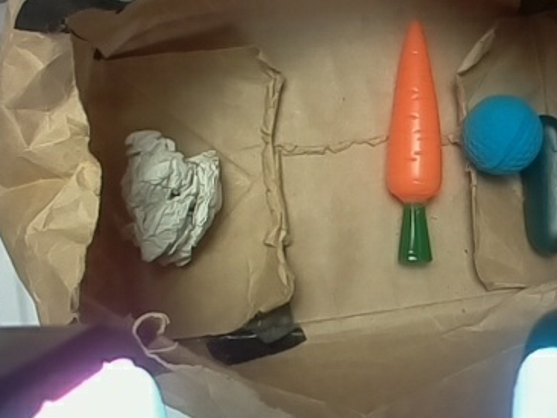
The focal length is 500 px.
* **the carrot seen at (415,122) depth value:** 247mm
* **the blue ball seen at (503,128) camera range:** 229mm
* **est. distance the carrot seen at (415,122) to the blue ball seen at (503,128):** 42mm
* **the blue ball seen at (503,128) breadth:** 37mm
